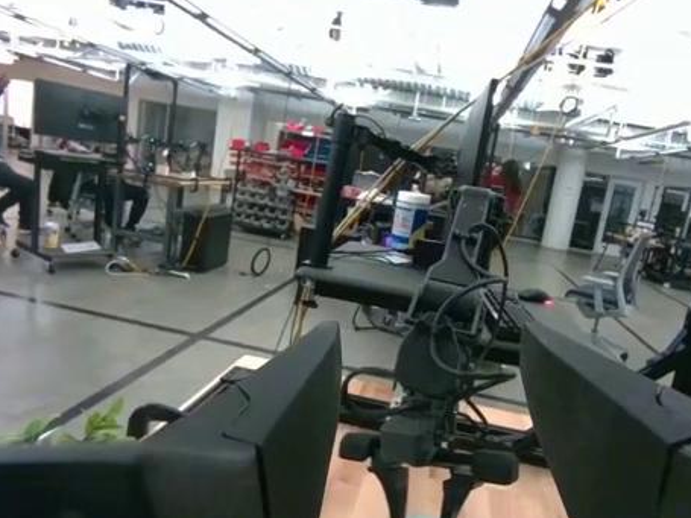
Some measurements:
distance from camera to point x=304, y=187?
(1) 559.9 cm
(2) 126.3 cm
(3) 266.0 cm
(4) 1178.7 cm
1
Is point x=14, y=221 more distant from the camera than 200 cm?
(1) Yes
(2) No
1
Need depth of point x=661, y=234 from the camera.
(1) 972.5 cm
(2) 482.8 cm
2
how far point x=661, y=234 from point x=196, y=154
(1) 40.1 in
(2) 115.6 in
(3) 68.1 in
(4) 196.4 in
4
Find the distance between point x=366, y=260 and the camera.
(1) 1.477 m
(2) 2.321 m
1
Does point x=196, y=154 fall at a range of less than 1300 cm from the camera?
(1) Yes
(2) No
1
